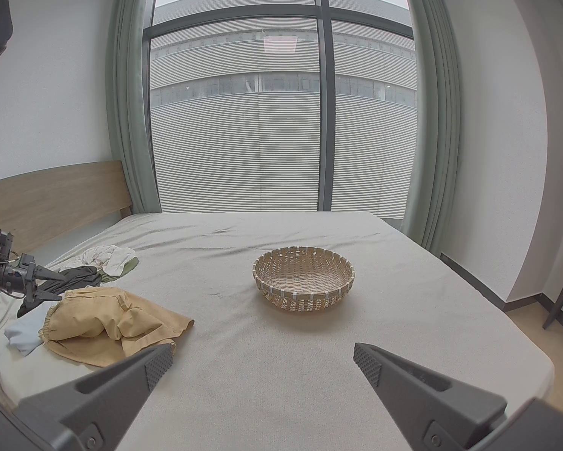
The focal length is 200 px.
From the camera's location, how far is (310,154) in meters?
1.501

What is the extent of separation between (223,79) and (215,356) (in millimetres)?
1724

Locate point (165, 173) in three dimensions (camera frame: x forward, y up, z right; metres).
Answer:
(1.464, 0.458, -0.955)

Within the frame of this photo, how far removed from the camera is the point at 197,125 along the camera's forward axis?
1391 millimetres

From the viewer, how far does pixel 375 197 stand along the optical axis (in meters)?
1.497

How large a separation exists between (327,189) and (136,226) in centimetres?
137.5

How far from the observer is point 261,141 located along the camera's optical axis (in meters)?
1.454

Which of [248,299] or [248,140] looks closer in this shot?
[248,299]

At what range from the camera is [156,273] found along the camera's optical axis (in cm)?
61.2

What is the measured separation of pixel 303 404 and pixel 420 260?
0.743 meters

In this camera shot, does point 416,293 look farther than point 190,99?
No

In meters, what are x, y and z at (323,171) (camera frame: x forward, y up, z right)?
(1.440, 0.403, 0.315)

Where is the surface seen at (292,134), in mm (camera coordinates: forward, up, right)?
(1452, 695, 88)

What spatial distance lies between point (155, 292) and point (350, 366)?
0.563 meters

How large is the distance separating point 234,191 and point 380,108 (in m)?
1.294

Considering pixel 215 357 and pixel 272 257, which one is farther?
pixel 272 257

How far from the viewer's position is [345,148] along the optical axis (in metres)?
1.392

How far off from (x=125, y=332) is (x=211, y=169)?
1.386 meters

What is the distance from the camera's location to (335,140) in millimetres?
1376

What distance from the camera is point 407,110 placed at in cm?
128.9

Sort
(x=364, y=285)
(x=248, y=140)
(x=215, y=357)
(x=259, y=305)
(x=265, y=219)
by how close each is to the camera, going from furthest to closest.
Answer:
(x=248, y=140) → (x=265, y=219) → (x=364, y=285) → (x=259, y=305) → (x=215, y=357)

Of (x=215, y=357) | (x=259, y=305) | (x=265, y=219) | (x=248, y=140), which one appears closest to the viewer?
(x=215, y=357)

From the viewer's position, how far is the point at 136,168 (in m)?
1.290
